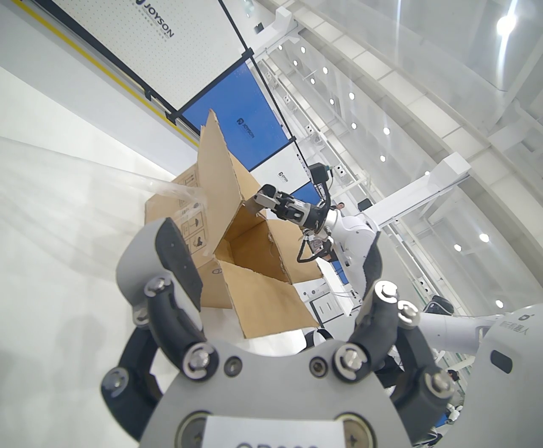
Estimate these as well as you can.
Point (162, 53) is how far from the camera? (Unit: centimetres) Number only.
177.9
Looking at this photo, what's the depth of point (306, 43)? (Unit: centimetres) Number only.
645.9
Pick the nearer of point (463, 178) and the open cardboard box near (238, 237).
open cardboard box near (238, 237)
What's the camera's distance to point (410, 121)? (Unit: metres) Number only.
5.277
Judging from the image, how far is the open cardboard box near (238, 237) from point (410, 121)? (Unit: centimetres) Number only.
653.2
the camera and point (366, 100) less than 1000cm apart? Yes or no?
yes
